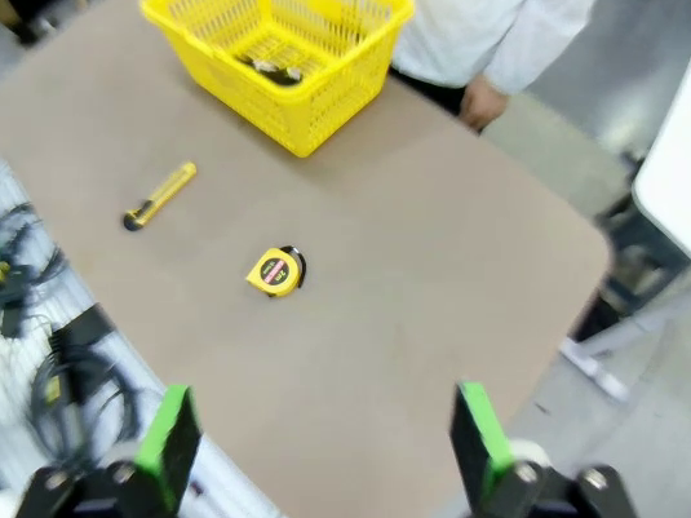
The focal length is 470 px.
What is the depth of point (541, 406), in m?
1.413
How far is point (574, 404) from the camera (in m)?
1.400
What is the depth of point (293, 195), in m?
0.684
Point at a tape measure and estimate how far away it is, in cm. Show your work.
Position in the image: (278, 271)
Opposite edges: (264, 292), (297, 251)
Span in pixels = √((297 - 264)² + (292 - 251)²) = 53 px
Actual span ≈ 7.2 cm
Depth = focal length · actual span / span in pixels = 470 · 7.2 / 53 = 63.8 cm
